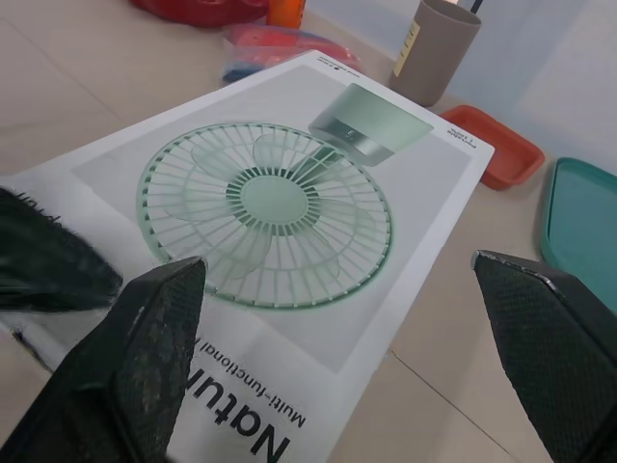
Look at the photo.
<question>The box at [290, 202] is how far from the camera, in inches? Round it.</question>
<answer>Estimated at 6 in.</answer>
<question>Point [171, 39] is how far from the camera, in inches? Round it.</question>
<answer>Estimated at 17 in.</answer>
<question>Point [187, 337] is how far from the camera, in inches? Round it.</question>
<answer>Estimated at 3 in.</answer>
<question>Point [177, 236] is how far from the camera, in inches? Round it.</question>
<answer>Estimated at 5 in.</answer>
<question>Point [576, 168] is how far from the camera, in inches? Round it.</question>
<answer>Estimated at 18 in.</answer>
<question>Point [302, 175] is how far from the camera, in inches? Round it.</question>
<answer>Estimated at 7 in.</answer>
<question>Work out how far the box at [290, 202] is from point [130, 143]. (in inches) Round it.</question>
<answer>roughly 3 in</answer>
